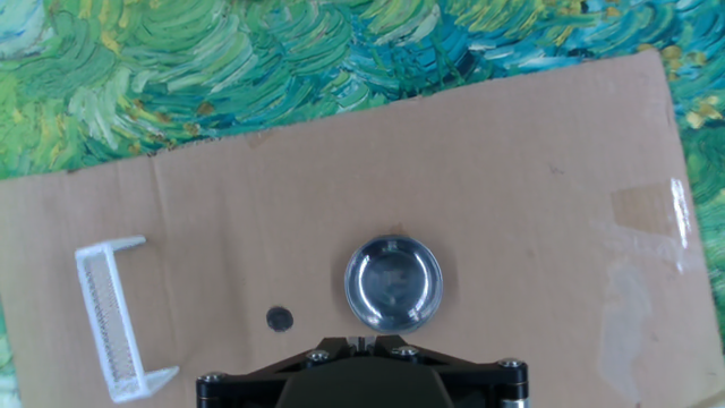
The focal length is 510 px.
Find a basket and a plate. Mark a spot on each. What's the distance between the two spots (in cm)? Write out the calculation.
Basket: at (113, 320), depth ~ 38.8 cm
Plate: at (393, 283), depth ~ 41.3 cm
Offset in the image plane ~ 21.4 cm
Depth offset = 41.3 - 38.8 = 2.5 cm
Straight-line distance = sqrt(offset in the image plane**2 + depth offset**2) = sqrt(21.4**2 + 2.5**2) = 21.5 cm
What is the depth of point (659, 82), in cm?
42.0
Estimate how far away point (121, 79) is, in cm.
44.5
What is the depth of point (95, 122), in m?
0.445
